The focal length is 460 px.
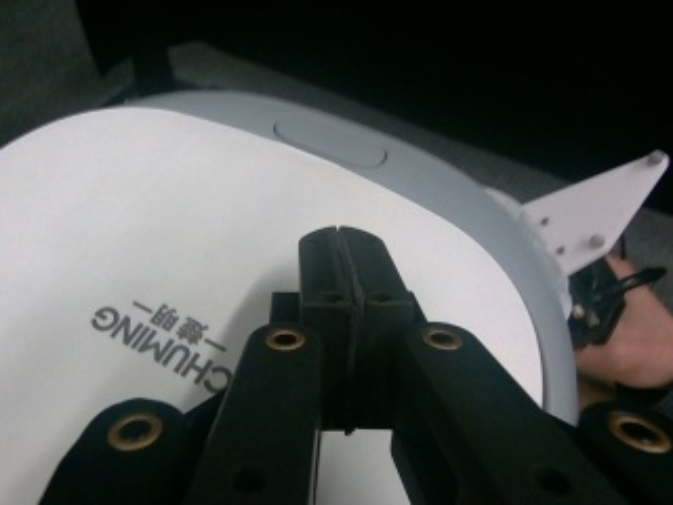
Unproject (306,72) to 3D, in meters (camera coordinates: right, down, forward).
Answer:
(-0.091, -0.523, 1.325)

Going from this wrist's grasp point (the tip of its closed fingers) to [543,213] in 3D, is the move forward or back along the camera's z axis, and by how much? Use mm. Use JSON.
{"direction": "forward", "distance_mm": 163}

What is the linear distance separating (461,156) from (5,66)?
1.585 metres

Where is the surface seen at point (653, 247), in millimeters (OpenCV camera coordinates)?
(796, -13, 1226)

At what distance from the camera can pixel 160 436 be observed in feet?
0.180

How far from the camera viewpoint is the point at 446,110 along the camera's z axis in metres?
1.244

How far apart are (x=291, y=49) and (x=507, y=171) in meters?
0.695

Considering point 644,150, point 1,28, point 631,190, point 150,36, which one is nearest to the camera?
point 631,190

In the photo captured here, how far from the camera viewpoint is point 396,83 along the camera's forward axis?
1238 millimetres

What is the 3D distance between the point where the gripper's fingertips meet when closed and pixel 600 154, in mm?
1269

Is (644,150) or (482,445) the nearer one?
(482,445)

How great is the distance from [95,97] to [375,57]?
95.5cm

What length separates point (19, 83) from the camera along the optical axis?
146.9 cm

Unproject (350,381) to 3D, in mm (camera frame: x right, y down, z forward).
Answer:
(2, 24, 84)

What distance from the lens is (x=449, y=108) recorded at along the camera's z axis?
1239 millimetres

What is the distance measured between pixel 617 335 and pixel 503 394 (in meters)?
0.288

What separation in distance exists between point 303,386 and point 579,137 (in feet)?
4.222

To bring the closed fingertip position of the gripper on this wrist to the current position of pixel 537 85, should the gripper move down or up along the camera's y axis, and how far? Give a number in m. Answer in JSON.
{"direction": "up", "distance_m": 0.396}

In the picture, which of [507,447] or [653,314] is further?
[653,314]

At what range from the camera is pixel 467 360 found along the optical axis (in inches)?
2.78

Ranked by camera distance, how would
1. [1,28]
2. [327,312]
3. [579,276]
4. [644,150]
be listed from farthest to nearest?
[1,28]
[644,150]
[579,276]
[327,312]

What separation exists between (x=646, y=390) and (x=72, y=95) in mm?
1701

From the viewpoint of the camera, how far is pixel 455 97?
47.49 inches

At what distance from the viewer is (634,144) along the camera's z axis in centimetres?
112.9

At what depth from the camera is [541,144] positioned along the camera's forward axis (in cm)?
121.7

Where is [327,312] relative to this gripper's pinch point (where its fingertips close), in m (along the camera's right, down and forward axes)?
(-0.001, 0.003, -0.034)

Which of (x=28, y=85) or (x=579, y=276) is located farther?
(x=28, y=85)
